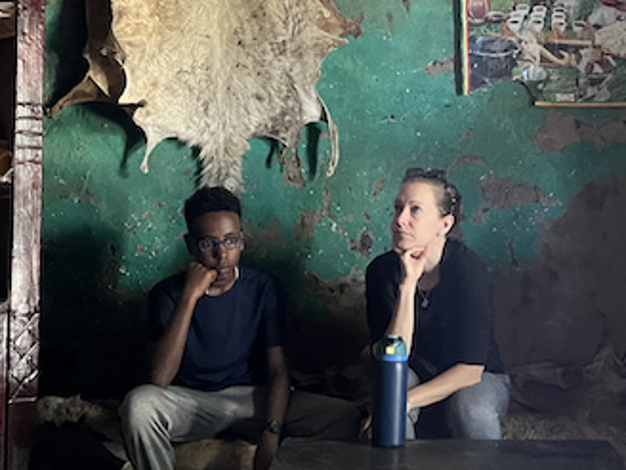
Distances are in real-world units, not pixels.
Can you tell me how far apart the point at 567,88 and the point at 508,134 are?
1.01ft

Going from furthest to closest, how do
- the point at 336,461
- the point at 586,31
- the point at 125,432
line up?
the point at 586,31 > the point at 125,432 > the point at 336,461

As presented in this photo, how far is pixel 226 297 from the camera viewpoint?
377 centimetres

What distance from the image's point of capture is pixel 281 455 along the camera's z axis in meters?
3.01

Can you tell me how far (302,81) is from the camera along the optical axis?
14.0 feet

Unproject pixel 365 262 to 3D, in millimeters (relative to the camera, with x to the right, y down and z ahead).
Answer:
(215, 109, 4325)

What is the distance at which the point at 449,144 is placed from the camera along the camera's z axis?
169 inches

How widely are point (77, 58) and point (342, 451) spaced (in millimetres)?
2097

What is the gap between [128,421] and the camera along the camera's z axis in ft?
11.6

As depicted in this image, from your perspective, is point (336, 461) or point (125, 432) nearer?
point (336, 461)

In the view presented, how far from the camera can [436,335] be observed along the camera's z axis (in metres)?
3.47

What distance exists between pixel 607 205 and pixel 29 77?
2.26 metres

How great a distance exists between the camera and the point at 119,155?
4.35m

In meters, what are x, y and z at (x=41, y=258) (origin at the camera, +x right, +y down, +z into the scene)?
(-0.99, 0.08, 4.19)

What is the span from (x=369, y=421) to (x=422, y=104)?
1487 millimetres

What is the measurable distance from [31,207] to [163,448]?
1000 millimetres

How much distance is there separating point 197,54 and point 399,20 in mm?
811

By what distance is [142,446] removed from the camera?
352cm

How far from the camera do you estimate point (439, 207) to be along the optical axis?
3.48m

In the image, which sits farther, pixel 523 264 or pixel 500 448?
pixel 523 264

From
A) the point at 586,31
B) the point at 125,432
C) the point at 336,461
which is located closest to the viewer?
the point at 336,461

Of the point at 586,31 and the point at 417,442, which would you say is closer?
the point at 417,442

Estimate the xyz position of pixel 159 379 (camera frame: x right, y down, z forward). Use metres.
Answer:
(-0.49, 0.46, 3.67)
